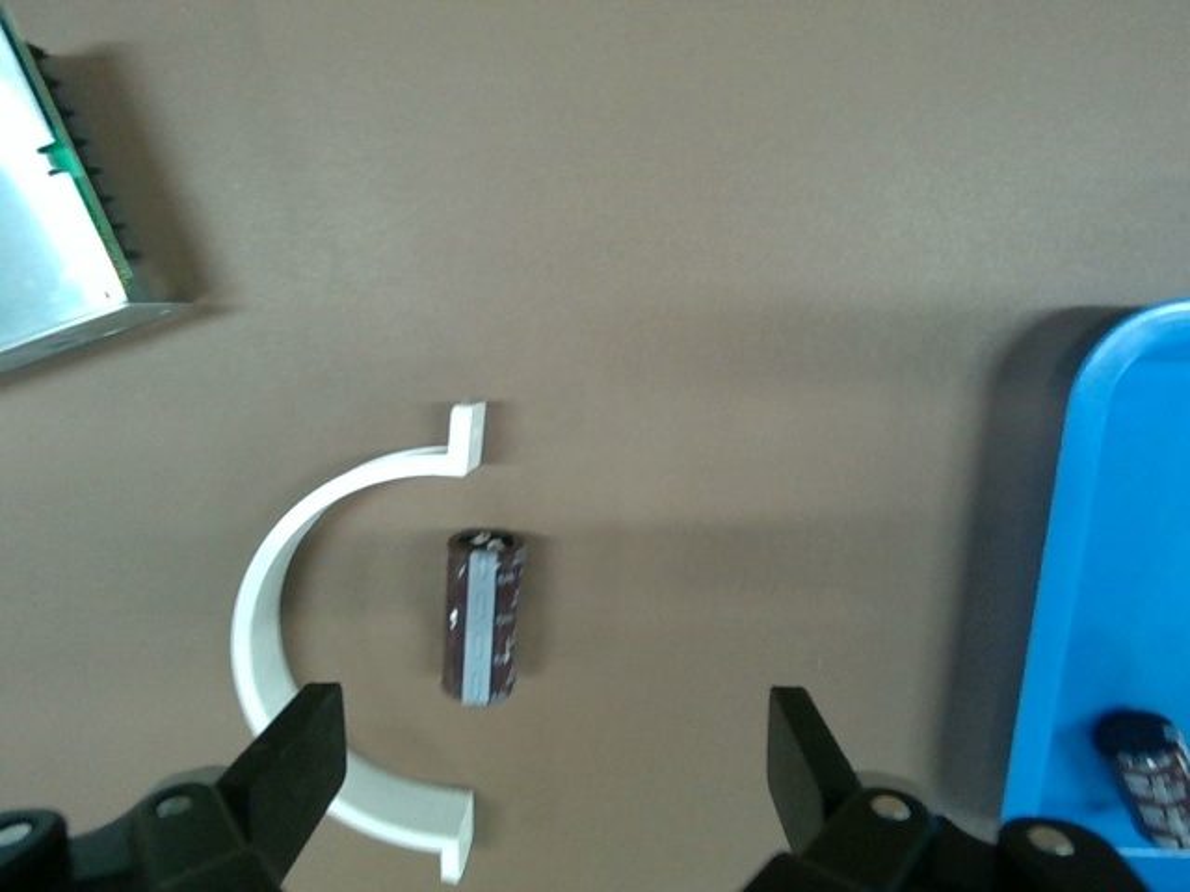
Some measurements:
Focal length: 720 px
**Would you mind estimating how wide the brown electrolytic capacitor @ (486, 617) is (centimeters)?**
Looks like 2.7 cm.

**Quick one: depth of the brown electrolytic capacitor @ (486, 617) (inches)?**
It's 10.5 in away.

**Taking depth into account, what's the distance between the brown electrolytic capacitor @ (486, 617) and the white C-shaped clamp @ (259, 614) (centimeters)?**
Estimated: 9.1 cm.

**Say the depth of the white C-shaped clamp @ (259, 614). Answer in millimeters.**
Its depth is about 279 mm.

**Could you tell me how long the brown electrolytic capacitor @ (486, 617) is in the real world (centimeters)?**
I'd say 6.6 cm.

